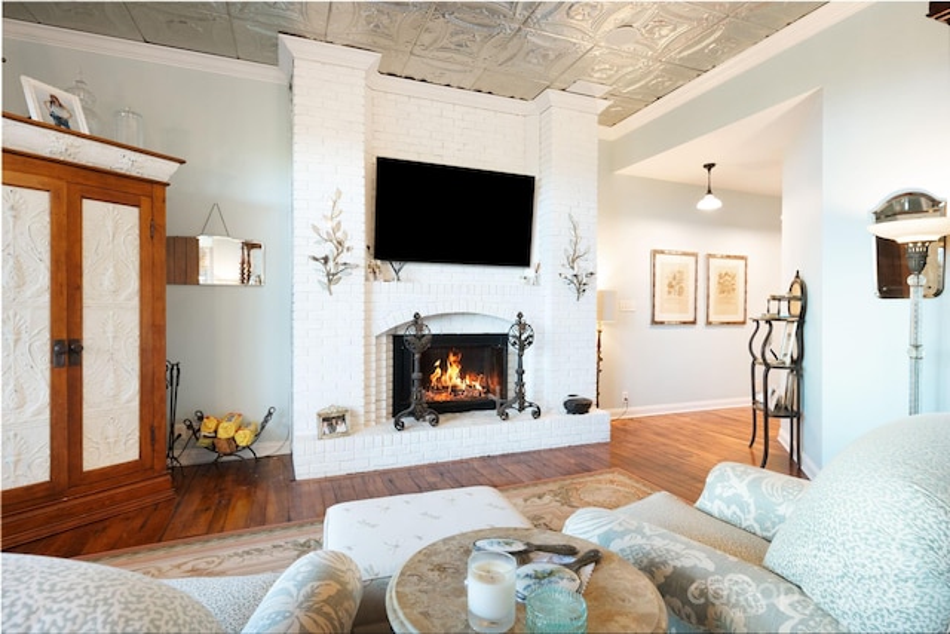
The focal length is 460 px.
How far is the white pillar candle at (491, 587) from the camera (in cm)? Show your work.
Edges: (491, 551), (490, 633)
True size ~ 16.1 cm
Size in the image = sqrt((491 - 490)**2 + (633 - 551)**2) = 82 px
Depth = focal length * true size / size in the image = 460 * 16.1 / 82 = 90.3 cm
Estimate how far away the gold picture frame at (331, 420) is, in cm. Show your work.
Edges: (316, 422), (349, 422)
True size ~ 23.6 cm
Size in the image = 349 - 316 = 33 px
Depth = focal length * true size / size in the image = 460 * 23.6 / 33 = 329.0 cm
